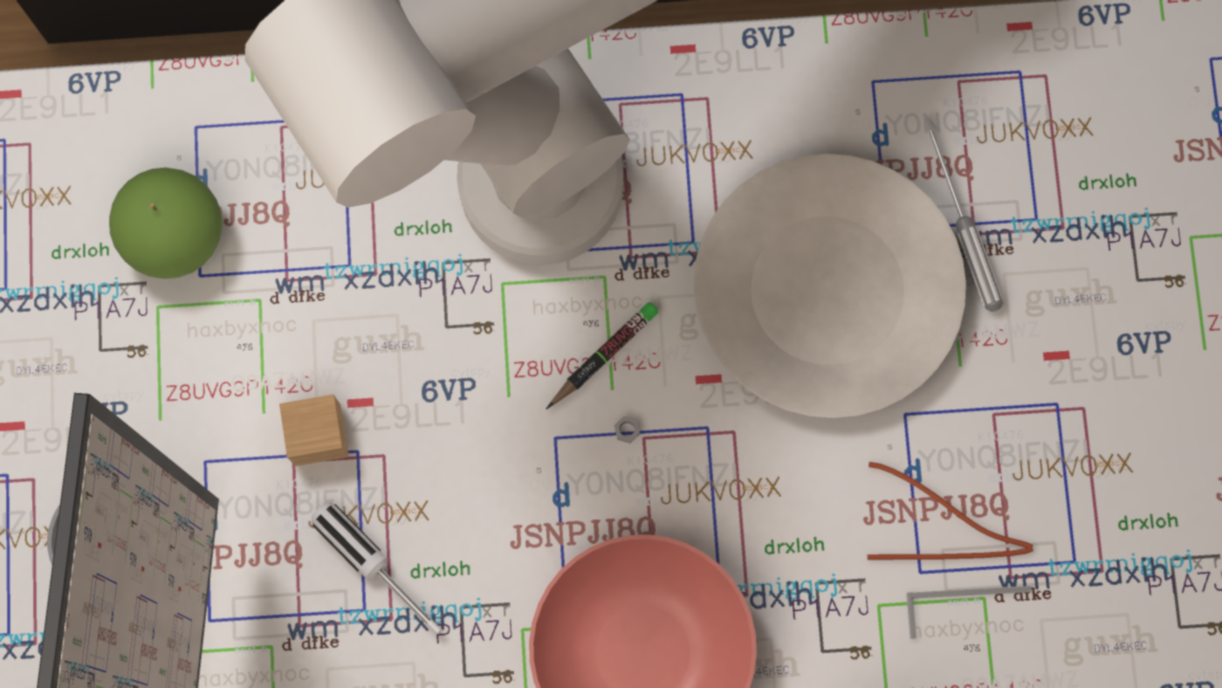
**Question:** How far into the scene is the pencil located at x=606, y=352, counting from the camera? Roughly is fine.
**Answer:** Approximately 1.6 meters.

**Question:** How far back from the lens is the block located at x=313, y=430? Roughly is fine.
**Answer:** 1.5 meters or so.

**Question:** What's the z-distance of the plate located at x=829, y=285 from the camera? Roughly is fine.
**Answer:** Close to 1.6 meters.

**Question:** i need the depth for the spot at x=600, y=86
Roughly is fine.
**Answer:** Depth: 1.6 meters.

